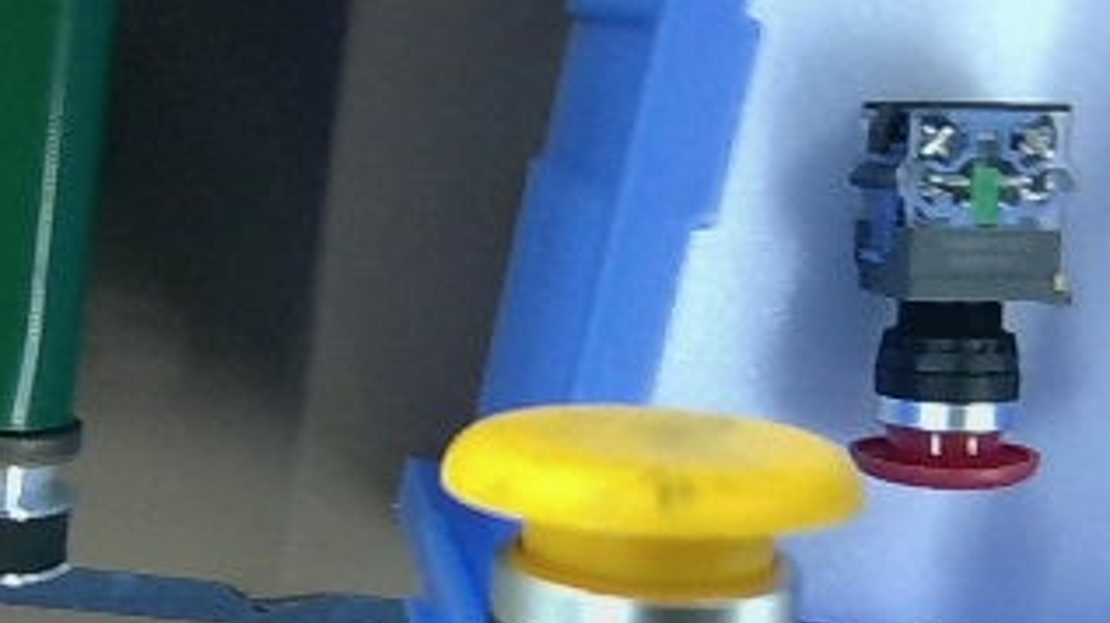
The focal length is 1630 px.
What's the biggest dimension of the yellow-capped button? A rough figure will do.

39 mm

